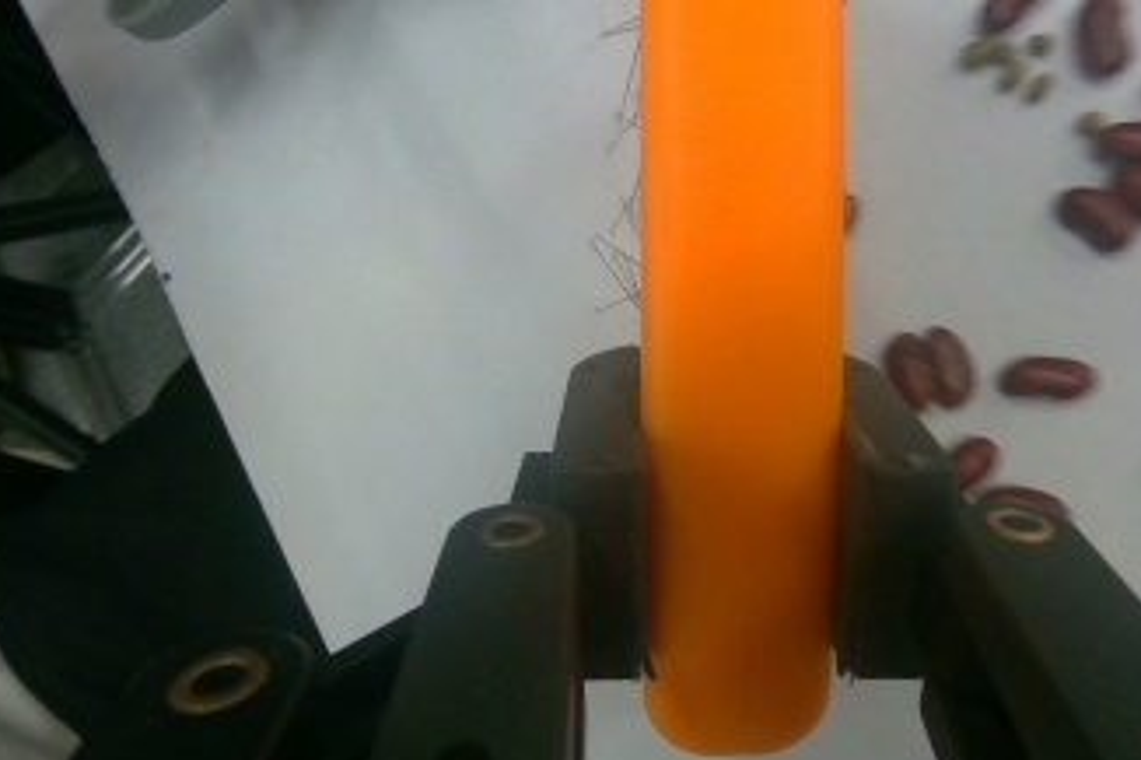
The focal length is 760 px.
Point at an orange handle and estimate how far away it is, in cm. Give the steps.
Pixel: (743, 180)
Endpoints: (645, 376), (841, 376)
Apparent size = 841 − 645 = 196 px
Real size ≈ 2.1 cm
Depth = focal length × real size ÷ apparent size = 760 × 2.1 ÷ 196 = 8.1 cm
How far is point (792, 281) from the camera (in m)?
0.076
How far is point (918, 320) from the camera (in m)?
0.155
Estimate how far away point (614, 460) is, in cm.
7.7
